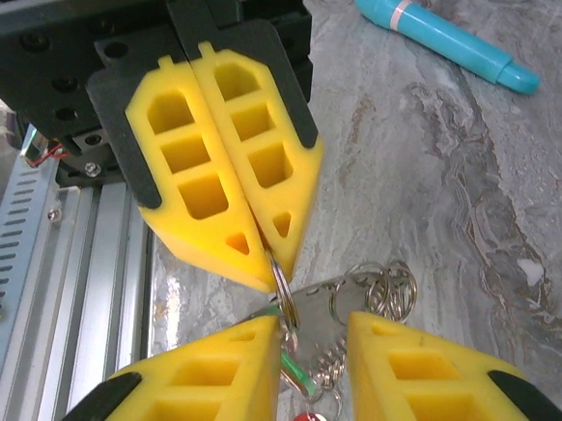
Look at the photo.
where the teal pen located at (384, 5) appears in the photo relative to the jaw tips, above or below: above
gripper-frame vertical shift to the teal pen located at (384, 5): 3 in up
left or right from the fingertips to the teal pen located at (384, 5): right
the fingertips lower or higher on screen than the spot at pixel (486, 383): higher
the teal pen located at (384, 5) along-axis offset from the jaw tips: 17 in
